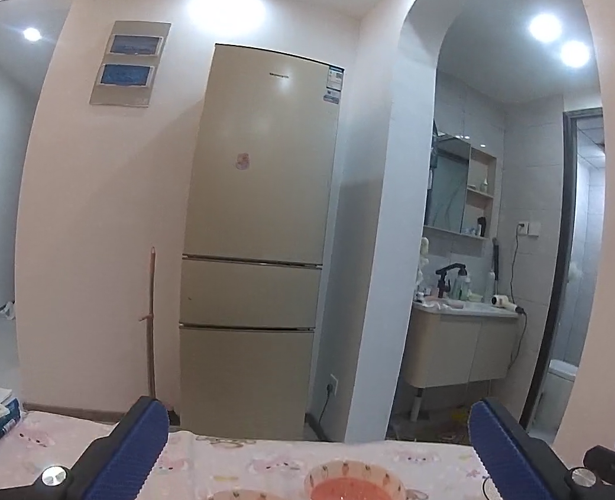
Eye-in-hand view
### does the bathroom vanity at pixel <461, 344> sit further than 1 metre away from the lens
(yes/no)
Yes.

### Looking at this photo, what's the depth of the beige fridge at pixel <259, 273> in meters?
Depth: 1.31 metres.

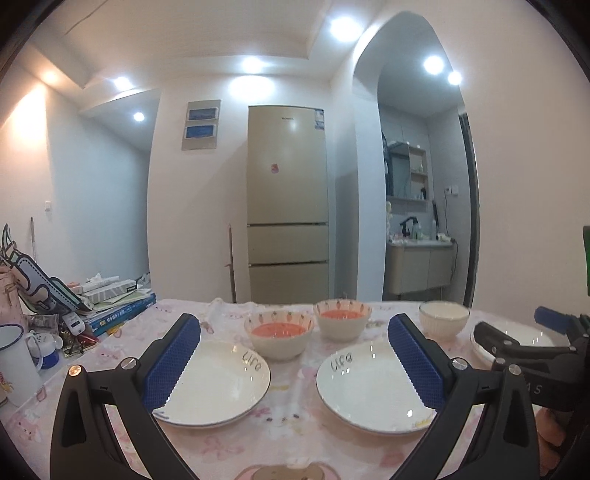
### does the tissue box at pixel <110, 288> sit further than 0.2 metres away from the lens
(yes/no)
Yes.

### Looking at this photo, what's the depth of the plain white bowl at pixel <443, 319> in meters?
Depth: 0.34 metres.

